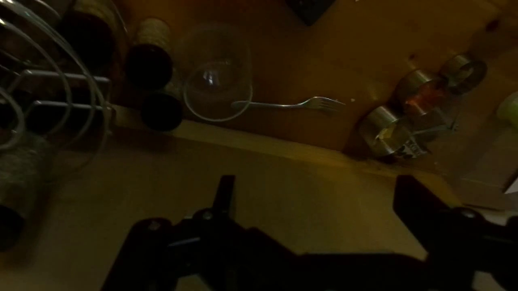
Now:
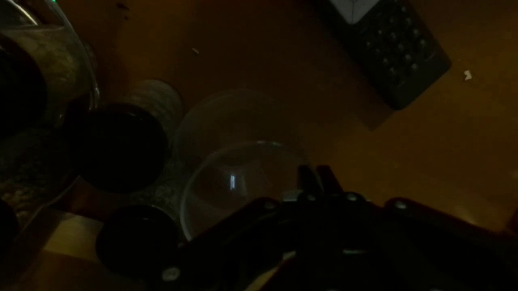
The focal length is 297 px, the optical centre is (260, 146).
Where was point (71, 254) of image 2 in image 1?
[120, 125]
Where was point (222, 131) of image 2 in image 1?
[198, 46]
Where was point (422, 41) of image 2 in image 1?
out of view
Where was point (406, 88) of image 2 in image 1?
[310, 13]
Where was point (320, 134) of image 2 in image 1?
[262, 44]
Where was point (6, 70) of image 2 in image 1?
[97, 33]
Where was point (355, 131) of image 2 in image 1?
[284, 41]
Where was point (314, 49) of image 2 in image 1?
out of view
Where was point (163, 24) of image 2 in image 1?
out of view
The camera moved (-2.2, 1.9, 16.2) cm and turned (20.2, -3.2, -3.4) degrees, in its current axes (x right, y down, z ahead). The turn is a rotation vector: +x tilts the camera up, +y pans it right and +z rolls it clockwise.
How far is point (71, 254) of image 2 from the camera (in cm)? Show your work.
In image 1: (120, 125)
Lens distortion: small
With the camera's turn undone = (120, 125) rotated by (-20.2, 3.2, 3.4) degrees = (134, 223)
Disparity in x = 134 - 71 = 63 px
Pixels from centre = 134 - 260 = -126 px
Depth = (focal length * move right - pixels from centre * move ahead) / disparity = (297 * (-2.2) - (-126) * 16.2) / 63 = (-653.4 - (-2041.2)) / 63 = 1387.8 / 63 = 22.0 cm
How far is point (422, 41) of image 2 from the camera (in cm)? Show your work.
In image 1: out of view, so can't triangulate
Depth ~ 20.3 cm
